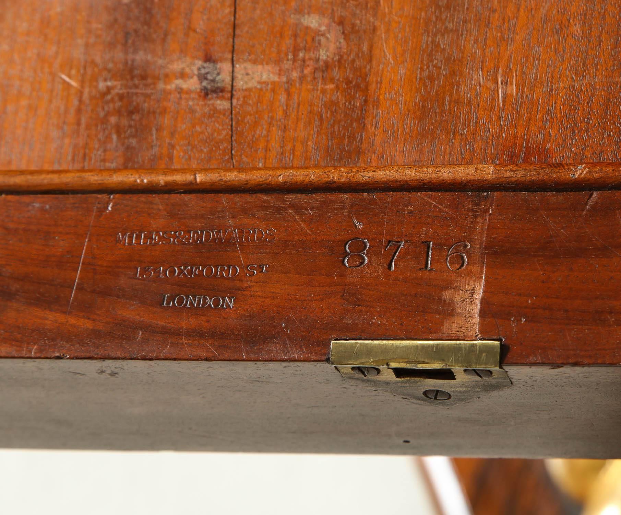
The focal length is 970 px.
The physical length of the brass lock plate comes to roughly 0.038 m.
The brass lock plate has a depth from the camera of 0.207 m.
